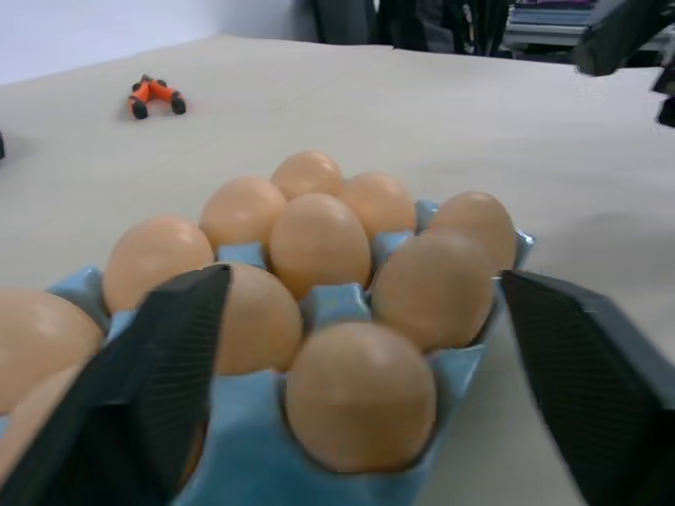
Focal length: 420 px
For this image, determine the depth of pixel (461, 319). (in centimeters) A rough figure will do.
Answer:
about 13 cm
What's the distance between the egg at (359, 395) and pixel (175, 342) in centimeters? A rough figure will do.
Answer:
about 5 cm
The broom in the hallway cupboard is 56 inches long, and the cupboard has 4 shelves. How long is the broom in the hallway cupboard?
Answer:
The broom is 56 inches long.
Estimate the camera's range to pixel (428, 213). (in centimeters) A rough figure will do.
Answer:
about 19 cm
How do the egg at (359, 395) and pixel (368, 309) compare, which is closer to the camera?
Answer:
the egg at (359, 395)
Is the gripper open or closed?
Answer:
It is open.
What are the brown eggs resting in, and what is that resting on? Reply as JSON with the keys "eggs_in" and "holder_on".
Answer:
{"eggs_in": "blue egg tray", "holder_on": "pale tabletop"}
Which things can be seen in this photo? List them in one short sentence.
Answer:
There are brown eggs, a blue egg tray, a small orange and black object, a pale table and dark gripper fingers.
